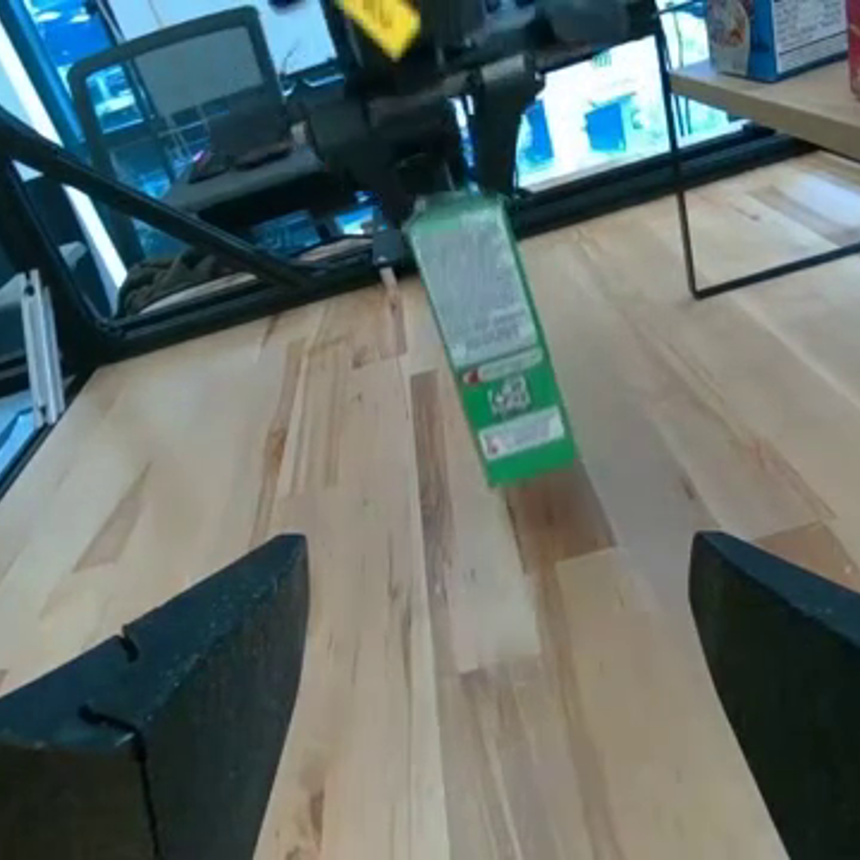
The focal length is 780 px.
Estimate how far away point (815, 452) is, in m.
0.36
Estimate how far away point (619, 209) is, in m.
0.73
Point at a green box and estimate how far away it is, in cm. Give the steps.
Pixel: (459, 237)
Opposite edges: (446, 194), (539, 473)
Span in pixels = sqrt((539 - 446)^2 + (473 - 194)^2) = 294 px
Actual span: about 12.3 cm
Distance = focal length * actual span / span in pixels = 780 * 12.3 / 294 = 32.6 cm
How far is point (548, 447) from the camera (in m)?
0.33
